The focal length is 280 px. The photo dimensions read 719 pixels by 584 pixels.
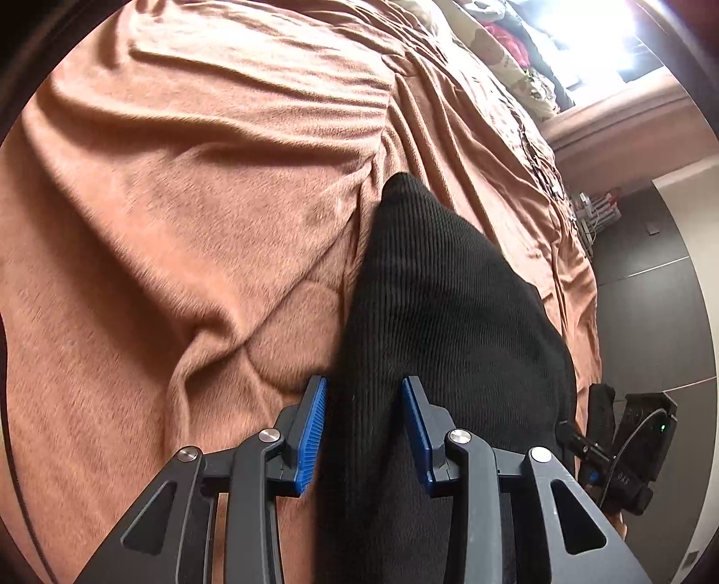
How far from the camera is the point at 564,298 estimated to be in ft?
1.257

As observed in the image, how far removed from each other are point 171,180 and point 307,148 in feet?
0.258

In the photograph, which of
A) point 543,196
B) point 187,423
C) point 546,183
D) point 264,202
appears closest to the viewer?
point 187,423

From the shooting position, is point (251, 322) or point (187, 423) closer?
point (187, 423)

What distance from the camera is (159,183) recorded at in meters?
0.088

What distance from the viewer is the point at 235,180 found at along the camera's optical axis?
0.368ft

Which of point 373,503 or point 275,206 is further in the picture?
point 275,206

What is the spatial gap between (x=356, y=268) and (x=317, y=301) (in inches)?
1.12

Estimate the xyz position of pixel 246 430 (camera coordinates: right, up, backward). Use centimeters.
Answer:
(-4.5, -4.6, -9.4)

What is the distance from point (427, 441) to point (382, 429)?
0.118 feet

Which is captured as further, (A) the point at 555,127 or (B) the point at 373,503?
(A) the point at 555,127

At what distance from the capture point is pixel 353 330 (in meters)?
0.122

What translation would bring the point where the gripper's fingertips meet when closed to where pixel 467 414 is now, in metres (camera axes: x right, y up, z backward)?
(0.059, -0.022, -0.007)

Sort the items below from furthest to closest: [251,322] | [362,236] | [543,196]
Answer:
[543,196] → [362,236] → [251,322]

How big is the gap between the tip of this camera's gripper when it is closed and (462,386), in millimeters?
56

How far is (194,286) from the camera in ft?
0.275

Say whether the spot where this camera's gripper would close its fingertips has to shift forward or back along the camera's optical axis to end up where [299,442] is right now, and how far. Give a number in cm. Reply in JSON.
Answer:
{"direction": "back", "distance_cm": 5.5}

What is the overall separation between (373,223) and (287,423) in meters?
0.112

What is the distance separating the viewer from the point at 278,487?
6.3cm

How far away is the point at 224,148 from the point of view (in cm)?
10.8

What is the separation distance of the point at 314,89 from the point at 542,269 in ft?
1.253

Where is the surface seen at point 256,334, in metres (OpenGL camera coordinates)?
(-0.042, -0.009, -0.106)

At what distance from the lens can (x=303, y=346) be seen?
0.118m

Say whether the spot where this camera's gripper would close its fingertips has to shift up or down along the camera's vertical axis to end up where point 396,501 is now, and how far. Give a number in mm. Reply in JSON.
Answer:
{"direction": "down", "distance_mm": 52}

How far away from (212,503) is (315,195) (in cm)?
14.8

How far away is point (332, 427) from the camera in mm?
112

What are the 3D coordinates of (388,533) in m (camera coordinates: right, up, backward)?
(0.012, -0.100, -0.095)
